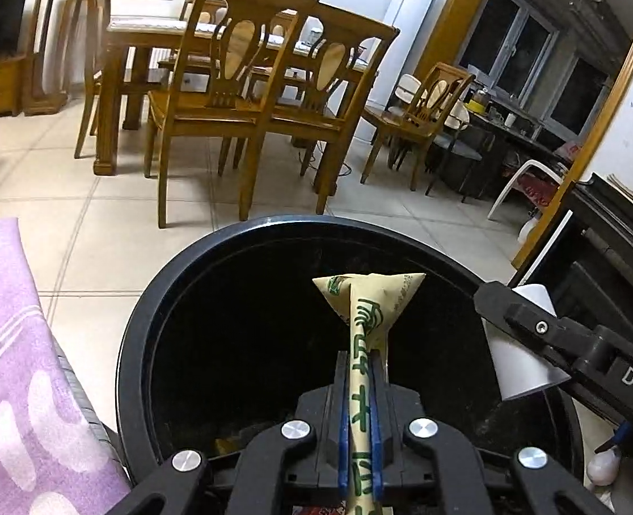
Input: farther from camera: the spot at pixel x=541, y=136 or the spot at pixel x=172, y=241? Return JSON.
Output: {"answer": "spot at pixel x=541, y=136"}
Input: For this image, is the camera closer to the spot at pixel x=119, y=187 or not, when compared with the spot at pixel x=477, y=170? Return JSON.
Output: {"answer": true}
Input: Estimate the distance between the camera and the spot at pixel x=112, y=58. Use m. Return JSON.
Output: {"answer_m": 1.27}
Input: So how far away from us is the spot at pixel x=528, y=186 in this picture in m? Return JSON.
Output: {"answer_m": 2.46}
Input: Length of the straight line joining the spot at pixel x=541, y=136 and the spot at pixel x=477, y=170 in m? Return JSON.
Output: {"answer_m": 1.80}
Input: Depth estimate for the spot at pixel x=435, y=304, please. Use m. Return JSON.
Output: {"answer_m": 0.30}
